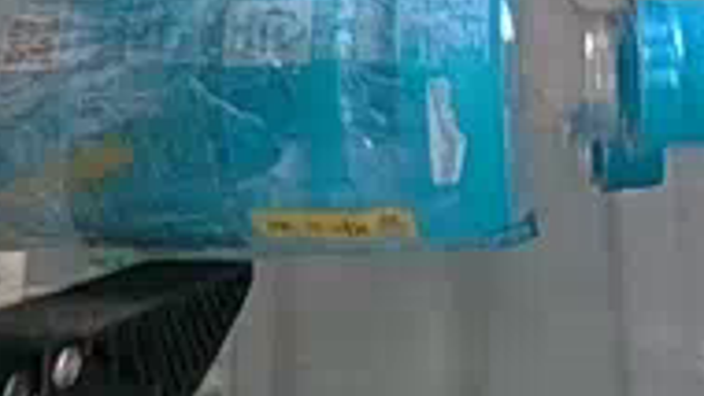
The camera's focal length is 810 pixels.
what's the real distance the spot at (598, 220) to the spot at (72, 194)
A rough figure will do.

About 32 cm

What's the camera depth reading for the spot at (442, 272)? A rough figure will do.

About 43 cm

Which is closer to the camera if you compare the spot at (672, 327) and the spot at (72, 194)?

The spot at (72, 194)

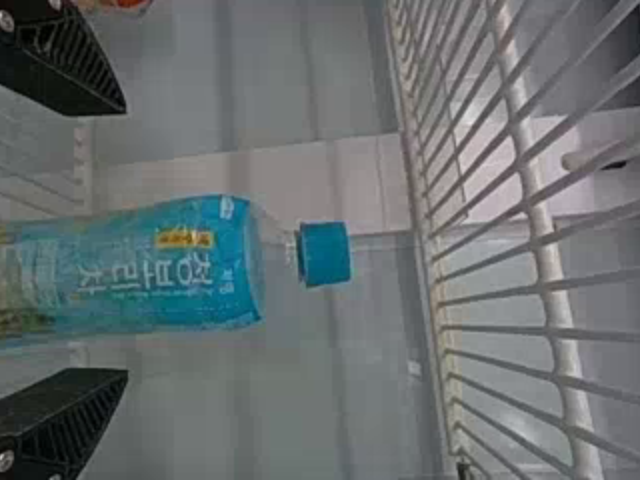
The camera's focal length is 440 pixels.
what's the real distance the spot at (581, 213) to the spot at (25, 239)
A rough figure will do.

About 38 cm

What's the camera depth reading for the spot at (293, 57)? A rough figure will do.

About 39 cm

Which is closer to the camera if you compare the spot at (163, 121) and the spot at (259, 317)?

The spot at (259, 317)

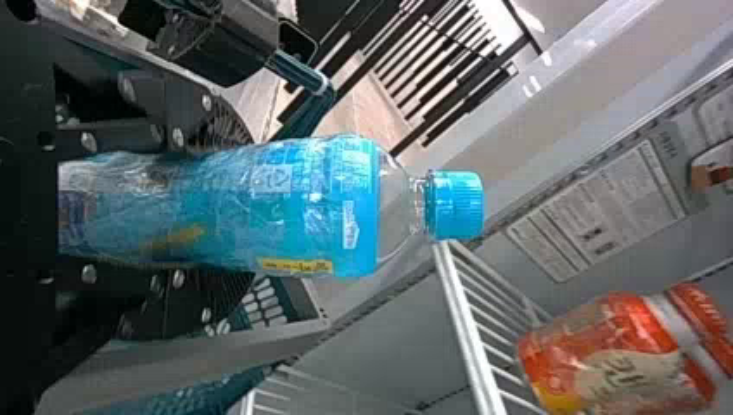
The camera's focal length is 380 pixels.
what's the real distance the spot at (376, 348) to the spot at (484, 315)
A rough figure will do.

About 22 cm

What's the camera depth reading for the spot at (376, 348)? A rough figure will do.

About 49 cm

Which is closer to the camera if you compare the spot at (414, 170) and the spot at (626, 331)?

The spot at (626, 331)

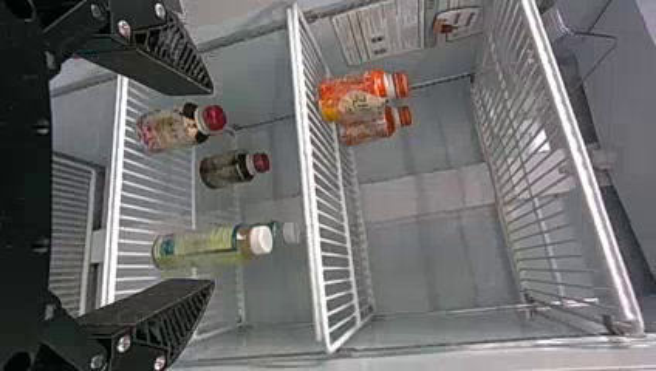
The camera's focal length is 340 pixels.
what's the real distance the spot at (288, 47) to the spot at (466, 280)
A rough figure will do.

About 54 cm

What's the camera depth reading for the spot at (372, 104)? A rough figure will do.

About 47 cm

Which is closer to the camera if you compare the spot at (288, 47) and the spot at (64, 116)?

The spot at (288, 47)

